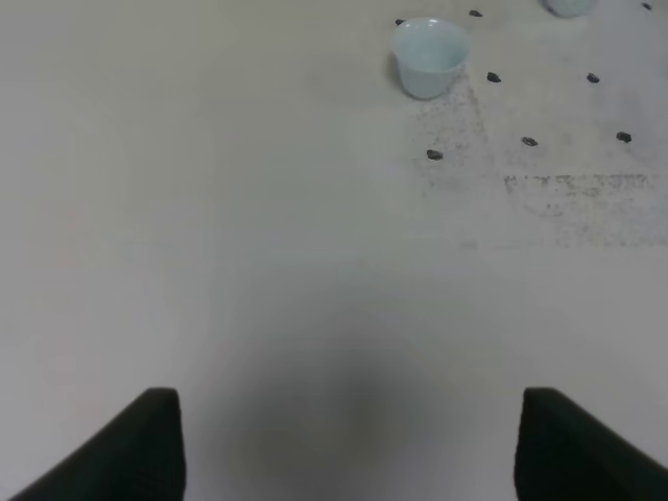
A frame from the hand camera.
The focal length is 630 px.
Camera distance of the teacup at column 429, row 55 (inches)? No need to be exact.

It's 19in away.

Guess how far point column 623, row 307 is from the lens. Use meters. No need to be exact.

Roughly 0.39m from the viewpoint.

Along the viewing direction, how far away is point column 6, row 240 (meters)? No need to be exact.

0.39m.

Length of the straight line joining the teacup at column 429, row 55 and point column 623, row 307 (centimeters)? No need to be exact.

approx 23cm

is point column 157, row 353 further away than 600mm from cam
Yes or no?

no

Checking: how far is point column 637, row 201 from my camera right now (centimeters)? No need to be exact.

Estimated at 43cm.

